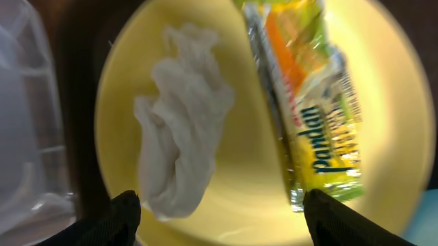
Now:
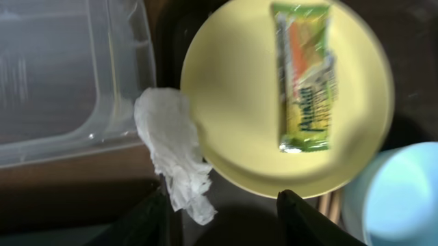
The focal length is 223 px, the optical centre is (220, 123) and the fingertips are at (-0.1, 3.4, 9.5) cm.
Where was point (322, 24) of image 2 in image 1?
[315, 8]
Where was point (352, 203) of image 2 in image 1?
out of view
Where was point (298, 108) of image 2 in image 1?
[306, 140]
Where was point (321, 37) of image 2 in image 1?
[317, 27]
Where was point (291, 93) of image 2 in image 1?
[291, 119]
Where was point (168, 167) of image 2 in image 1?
out of view
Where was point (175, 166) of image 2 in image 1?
out of view
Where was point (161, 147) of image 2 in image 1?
out of view
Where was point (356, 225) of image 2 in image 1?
out of view
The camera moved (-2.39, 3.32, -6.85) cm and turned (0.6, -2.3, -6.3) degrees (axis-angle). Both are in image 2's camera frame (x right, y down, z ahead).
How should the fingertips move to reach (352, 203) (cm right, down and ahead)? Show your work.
Match in image 1: out of view, so can't triangulate
Depth ~ 18.9 cm
Right of the camera ~ 11.3 cm
Down from the camera ~ 6.9 cm
Offset = (right, down, depth) - fingertips = (11.3, 6.9, 18.9) - (-0.1, 3.4, 9.5) = (11.4, 3.5, 9.4) cm
Would the fingertips close on that exact spot? no
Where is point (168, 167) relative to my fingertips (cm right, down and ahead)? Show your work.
Match in image 1: out of view, so can't triangulate
Depth ~ 15.8 cm
Right of the camera = (x - centre x) * depth / focal length = (168 - 220) * 15.8 / 223 = -3.7 cm
Down from the camera = (y - centre y) * depth / focal length = (167 - 123) * 15.8 / 223 = 3.1 cm
Offset = (right, down, depth) - fingertips = (-3.7, 3.1, 15.8) - (-0.1, 3.4, 9.5) = (-3.6, -0.3, 6.3) cm
Would the fingertips close on that exact spot? no
